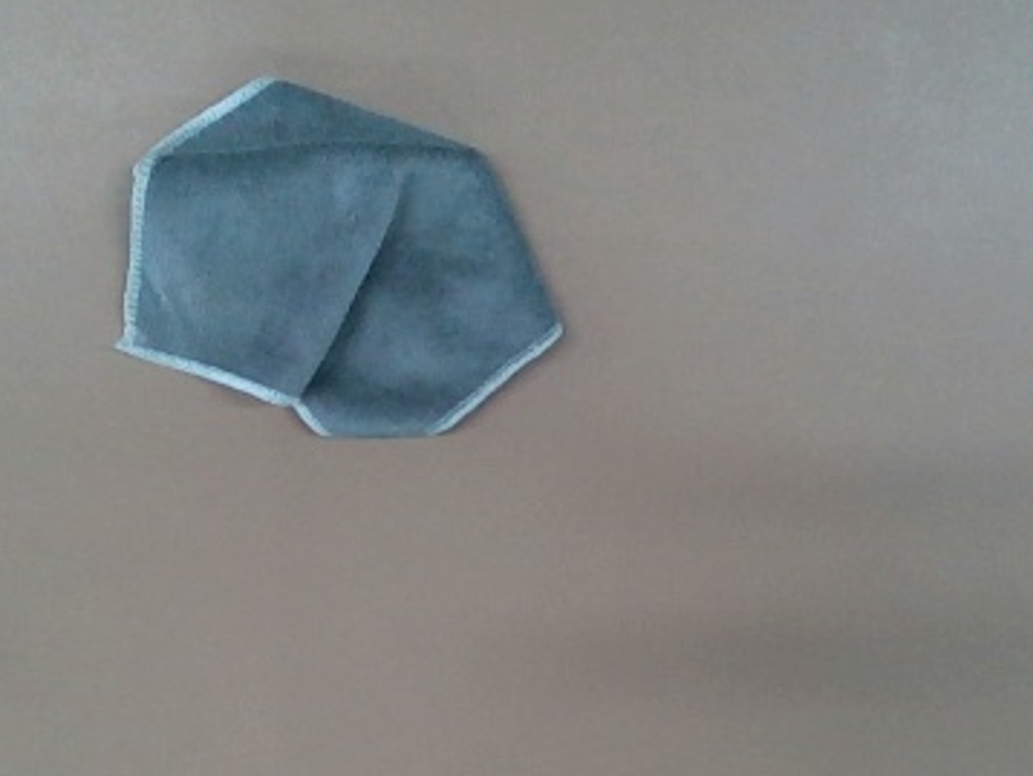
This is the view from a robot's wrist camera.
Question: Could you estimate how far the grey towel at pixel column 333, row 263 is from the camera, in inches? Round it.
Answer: 21 in.

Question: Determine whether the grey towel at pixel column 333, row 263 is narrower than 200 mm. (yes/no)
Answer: Yes.

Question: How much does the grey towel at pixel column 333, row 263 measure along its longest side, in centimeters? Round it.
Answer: 21 cm.

